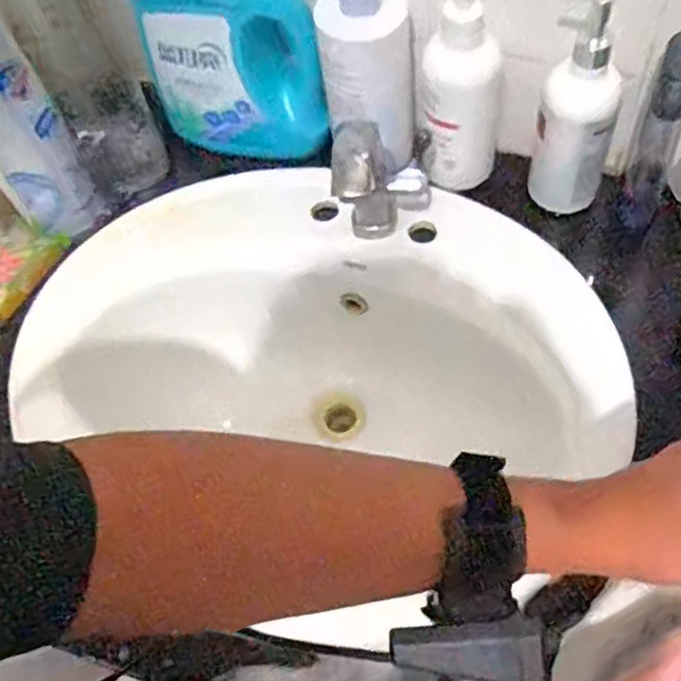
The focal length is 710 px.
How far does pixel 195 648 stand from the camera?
51.1 centimetres

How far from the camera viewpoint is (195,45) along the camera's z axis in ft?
2.24

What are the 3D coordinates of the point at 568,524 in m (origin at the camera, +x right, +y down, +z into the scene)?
(0.105, 0.085, 0.314)

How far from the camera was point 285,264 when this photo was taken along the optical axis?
0.71 m

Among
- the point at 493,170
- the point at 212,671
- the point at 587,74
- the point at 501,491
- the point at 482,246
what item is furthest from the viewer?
the point at 493,170

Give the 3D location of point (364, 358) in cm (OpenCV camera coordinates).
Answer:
(2.5, 1.9, 71.3)

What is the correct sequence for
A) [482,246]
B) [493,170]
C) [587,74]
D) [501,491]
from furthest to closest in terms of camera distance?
1. [493,170]
2. [482,246]
3. [587,74]
4. [501,491]

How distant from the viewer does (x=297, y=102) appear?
0.73m

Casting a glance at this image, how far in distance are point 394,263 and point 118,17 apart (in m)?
0.36

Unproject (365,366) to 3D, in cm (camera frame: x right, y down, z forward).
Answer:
(2.5, 2.7, 71.4)

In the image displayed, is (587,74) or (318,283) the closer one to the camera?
(587,74)

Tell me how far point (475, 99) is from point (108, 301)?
39.4cm

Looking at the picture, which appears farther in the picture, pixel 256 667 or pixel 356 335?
pixel 356 335

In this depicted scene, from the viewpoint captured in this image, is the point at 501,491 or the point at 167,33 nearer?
the point at 501,491

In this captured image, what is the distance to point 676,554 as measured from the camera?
293 mm

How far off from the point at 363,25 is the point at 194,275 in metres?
0.28

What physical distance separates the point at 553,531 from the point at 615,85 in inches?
16.58

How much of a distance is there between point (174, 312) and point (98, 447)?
43.0 centimetres

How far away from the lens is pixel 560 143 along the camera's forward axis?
0.63 metres

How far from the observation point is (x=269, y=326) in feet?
2.37

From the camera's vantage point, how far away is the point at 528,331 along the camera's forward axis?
0.64 m

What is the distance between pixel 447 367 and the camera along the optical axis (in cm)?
68.4

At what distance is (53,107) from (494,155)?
418 millimetres
